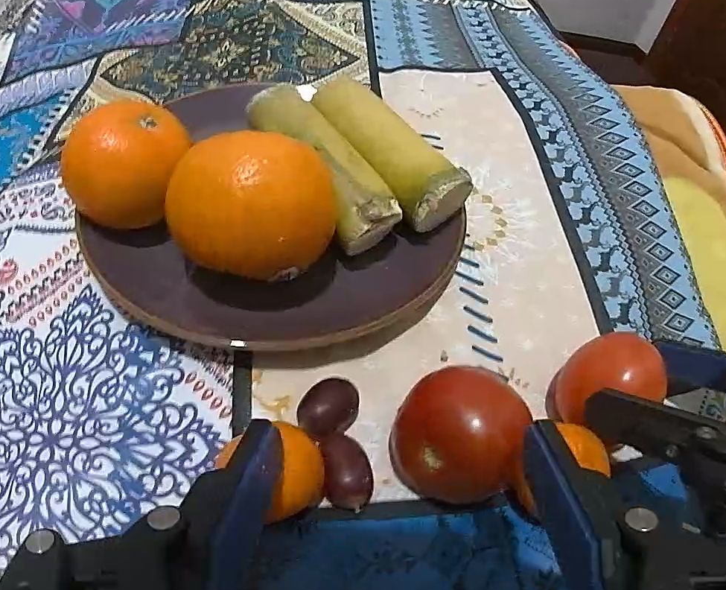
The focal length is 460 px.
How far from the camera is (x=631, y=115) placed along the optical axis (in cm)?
26.9

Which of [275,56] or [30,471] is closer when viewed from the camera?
[30,471]

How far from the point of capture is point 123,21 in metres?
0.329

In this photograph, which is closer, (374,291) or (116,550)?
(116,550)

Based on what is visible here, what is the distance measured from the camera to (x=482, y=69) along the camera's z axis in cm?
32.2

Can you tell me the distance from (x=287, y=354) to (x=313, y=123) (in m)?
0.113

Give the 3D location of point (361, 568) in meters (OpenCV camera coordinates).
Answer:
(-0.002, 0.087, 0.128)

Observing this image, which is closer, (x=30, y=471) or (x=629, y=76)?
(x=30, y=471)

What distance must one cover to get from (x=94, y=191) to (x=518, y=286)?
19.8 centimetres

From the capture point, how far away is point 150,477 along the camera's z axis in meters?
0.137

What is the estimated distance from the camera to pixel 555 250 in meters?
0.229

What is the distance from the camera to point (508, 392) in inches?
5.57

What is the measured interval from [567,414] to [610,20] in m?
2.201

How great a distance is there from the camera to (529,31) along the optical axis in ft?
1.212

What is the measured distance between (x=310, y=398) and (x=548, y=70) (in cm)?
31.8

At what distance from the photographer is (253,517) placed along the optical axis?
91 mm

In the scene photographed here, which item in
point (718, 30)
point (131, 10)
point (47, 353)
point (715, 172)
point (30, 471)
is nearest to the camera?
point (30, 471)

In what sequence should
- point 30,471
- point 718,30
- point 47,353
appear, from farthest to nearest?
point 718,30 > point 47,353 > point 30,471

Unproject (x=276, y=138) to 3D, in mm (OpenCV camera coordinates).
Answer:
(-33, -58, 162)

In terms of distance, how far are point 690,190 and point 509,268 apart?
0.548 feet

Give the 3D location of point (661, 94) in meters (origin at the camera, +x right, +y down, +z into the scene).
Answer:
(0.231, -0.163, 0.280)

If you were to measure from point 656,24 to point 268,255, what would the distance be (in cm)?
236.6

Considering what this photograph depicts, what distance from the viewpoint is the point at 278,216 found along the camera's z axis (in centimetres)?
15.5
